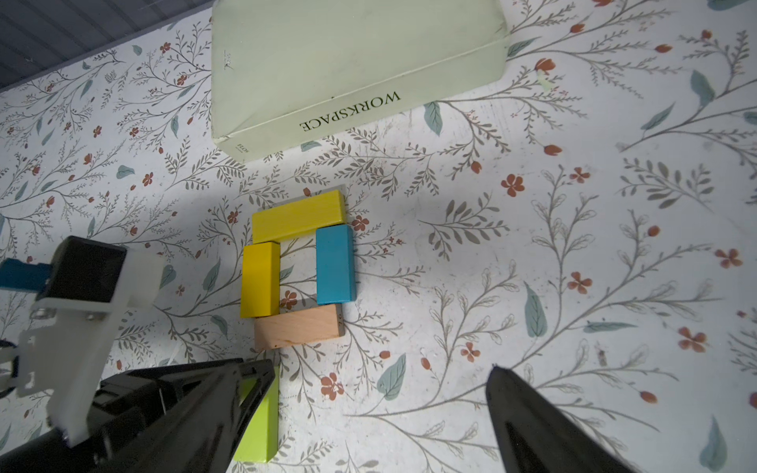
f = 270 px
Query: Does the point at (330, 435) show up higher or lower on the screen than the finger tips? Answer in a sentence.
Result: The point at (330, 435) is lower in the photo.
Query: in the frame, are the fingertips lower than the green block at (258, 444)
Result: No.
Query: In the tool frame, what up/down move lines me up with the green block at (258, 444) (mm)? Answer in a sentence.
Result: For the arm to point straight at the green block at (258, 444), its up/down shift in the gripper's own frame is 135 millimetres down.
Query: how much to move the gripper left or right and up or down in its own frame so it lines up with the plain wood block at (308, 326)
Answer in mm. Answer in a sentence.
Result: Aligning the claw with the plain wood block at (308, 326) in the tool frame takes 48 millimetres left and 70 millimetres down.
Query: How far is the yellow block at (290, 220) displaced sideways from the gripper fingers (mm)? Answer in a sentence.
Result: Measured sideways from the fingers, the position of the yellow block at (290, 220) is 72 millimetres left.
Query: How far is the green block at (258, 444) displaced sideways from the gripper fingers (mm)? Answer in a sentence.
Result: Measured sideways from the fingers, the position of the green block at (258, 444) is 82 millimetres left.
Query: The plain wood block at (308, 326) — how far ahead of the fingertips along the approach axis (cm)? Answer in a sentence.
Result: The forward distance from the fingertips along the approach axis to the plain wood block at (308, 326) is 9.6 centimetres.
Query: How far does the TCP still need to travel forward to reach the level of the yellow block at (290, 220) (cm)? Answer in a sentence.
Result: The axial distance from the jaws to the yellow block at (290, 220) is 15.7 centimetres.
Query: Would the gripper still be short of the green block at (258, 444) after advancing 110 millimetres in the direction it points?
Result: no
